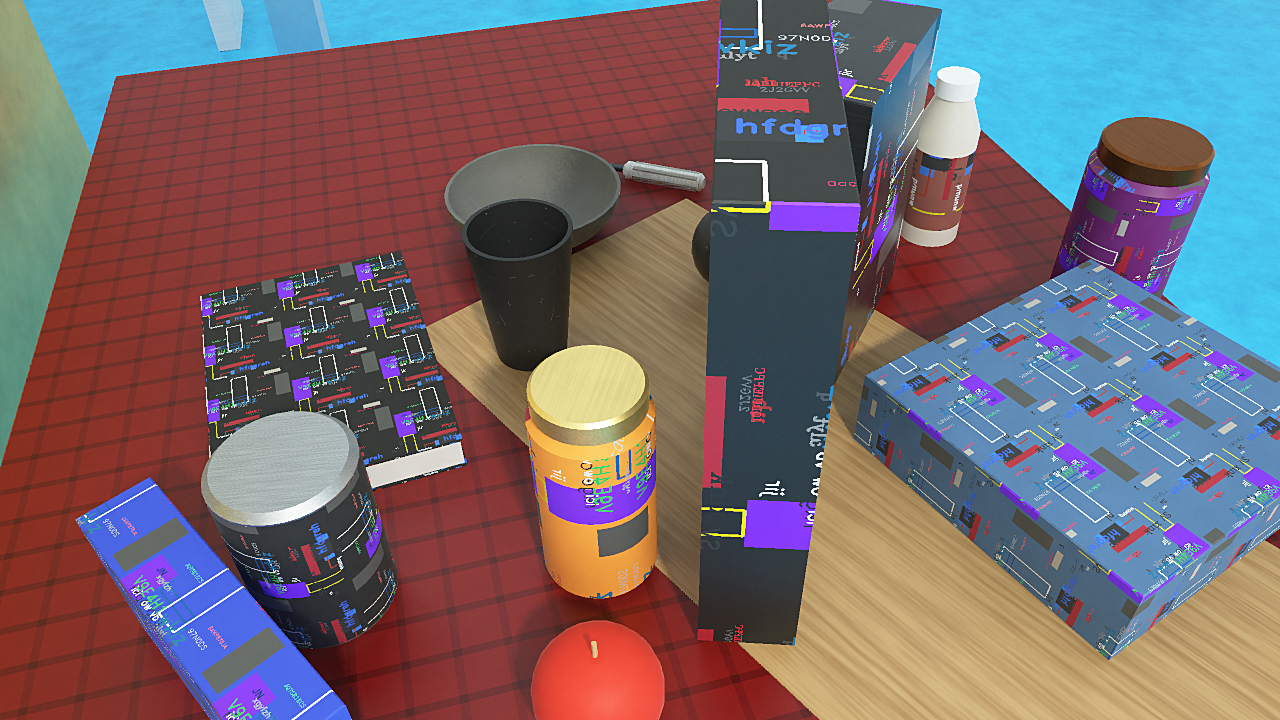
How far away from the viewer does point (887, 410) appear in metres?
0.580

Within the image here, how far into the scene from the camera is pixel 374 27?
2952 mm

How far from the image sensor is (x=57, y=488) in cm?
60.7

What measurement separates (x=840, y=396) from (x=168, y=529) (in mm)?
407

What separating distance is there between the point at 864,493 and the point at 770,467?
18.7 centimetres

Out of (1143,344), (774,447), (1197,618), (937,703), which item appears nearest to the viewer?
(774,447)

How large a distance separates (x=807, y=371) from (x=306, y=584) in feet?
0.879

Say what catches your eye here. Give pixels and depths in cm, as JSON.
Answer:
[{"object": "bowl", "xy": [539, 179], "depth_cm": 83.6}, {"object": "box", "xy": [1088, 447], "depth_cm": 53.7}]

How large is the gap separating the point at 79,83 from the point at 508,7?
1234mm

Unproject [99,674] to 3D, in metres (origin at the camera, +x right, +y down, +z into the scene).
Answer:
(-0.281, 0.163, 0.510)

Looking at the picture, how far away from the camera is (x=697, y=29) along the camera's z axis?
1.100 metres

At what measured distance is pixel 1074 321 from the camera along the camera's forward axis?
61.8 centimetres

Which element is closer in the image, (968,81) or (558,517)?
(558,517)

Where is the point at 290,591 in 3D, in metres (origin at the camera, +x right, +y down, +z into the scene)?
(-0.171, 0.113, 0.479)

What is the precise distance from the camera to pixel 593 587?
52.4 cm

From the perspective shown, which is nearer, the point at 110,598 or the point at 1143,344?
the point at 110,598

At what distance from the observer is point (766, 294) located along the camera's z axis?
36.1 cm

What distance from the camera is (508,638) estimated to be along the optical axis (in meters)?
0.521
